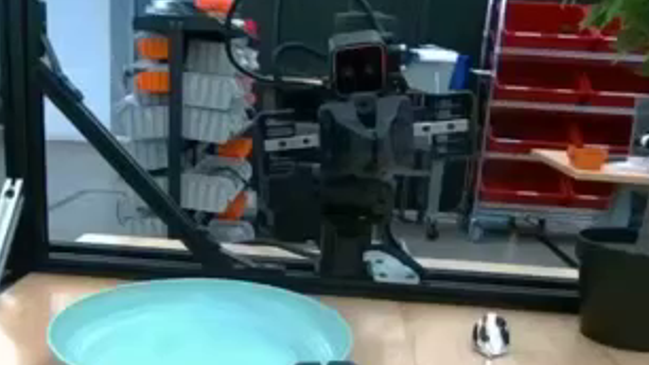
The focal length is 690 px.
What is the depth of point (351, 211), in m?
0.735
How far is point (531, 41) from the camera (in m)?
4.203
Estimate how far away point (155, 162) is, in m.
2.977
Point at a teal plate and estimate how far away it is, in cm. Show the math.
Pixel: (183, 349)
Edge pixels: (51, 348), (348, 348)
Size in the image = 348 - 51 = 297 px
Physical size ≈ 23.4 cm
Depth = focal length * physical size / size in the image = 690 * 23.4 / 297 = 54.4 cm
